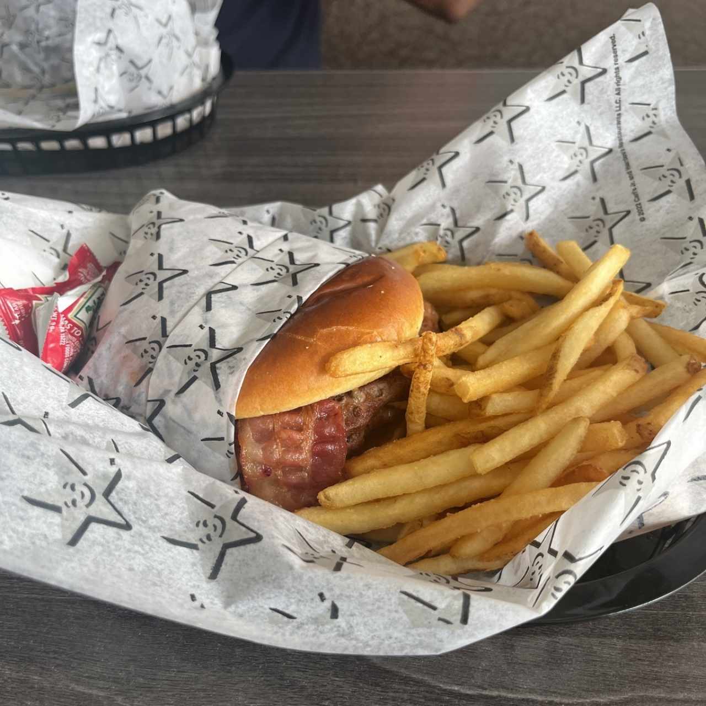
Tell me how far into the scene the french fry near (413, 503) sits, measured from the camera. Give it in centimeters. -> 38.6 centimeters
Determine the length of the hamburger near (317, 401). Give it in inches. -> 4.2 inches
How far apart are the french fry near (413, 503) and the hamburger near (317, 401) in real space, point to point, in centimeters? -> 5.8 centimeters
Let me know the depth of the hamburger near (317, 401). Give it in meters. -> 0.414 meters
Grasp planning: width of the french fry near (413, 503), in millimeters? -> 9 millimeters
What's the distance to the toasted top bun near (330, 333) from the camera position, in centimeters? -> 41.7 centimeters
